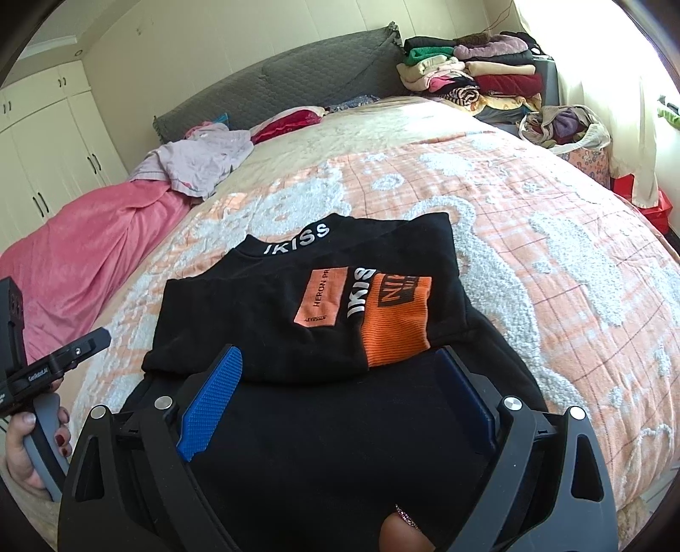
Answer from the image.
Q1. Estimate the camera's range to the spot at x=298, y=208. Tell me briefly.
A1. Estimated at 451 millimetres.

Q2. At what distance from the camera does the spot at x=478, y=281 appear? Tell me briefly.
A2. Approximately 219 millimetres.

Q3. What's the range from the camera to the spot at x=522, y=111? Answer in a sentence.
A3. I'd estimate 1034 millimetres.

